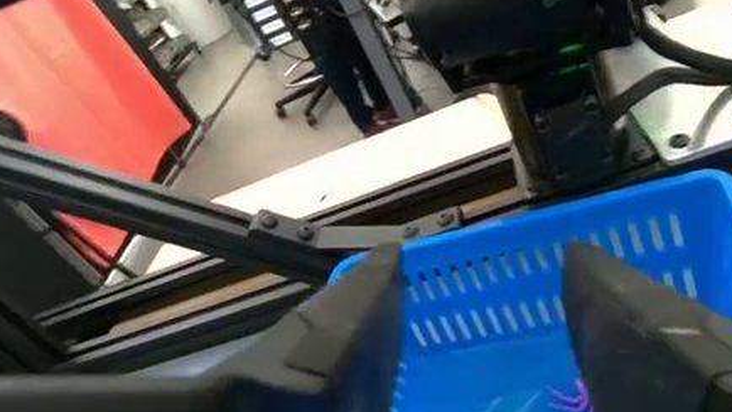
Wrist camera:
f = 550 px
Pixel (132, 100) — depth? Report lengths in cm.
352.0 cm.
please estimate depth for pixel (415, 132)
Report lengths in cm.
46.4 cm.
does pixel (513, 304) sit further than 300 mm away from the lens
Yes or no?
No.
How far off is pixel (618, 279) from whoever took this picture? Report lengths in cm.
8.2 cm.
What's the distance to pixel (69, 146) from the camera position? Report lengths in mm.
2984 mm.
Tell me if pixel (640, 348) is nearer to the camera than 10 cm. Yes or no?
Yes.
